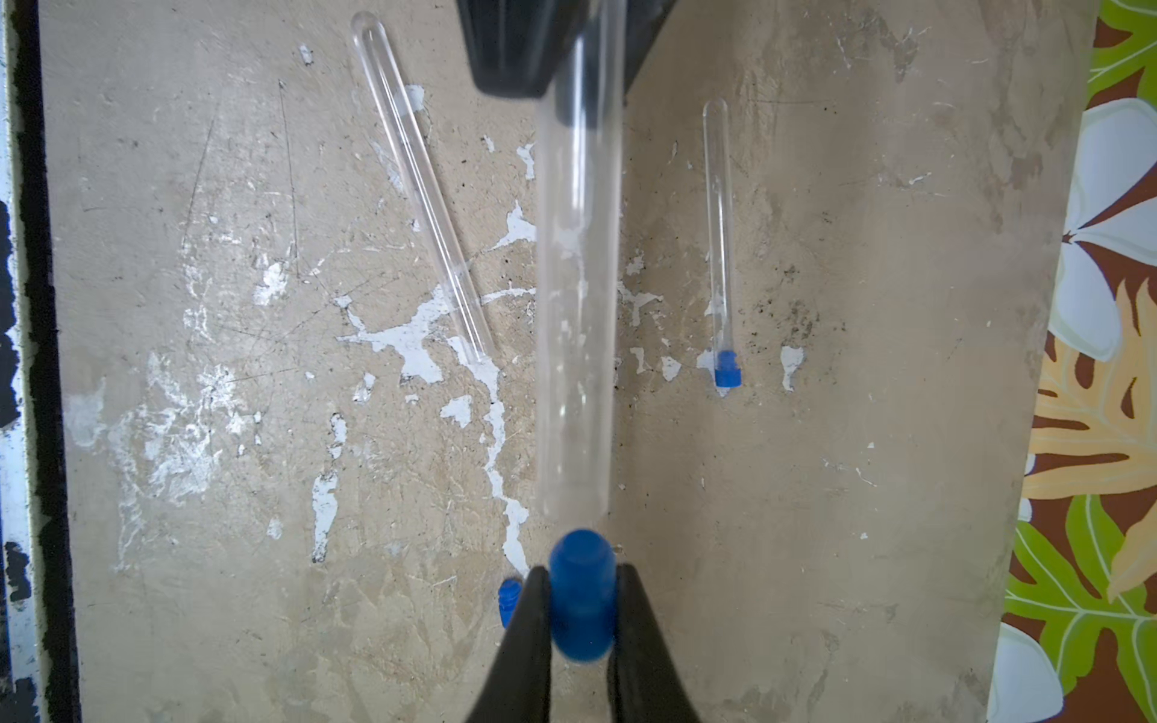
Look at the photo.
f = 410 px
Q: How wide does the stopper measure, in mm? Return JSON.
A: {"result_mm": 13}
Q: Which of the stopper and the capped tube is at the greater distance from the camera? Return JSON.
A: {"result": "capped tube"}
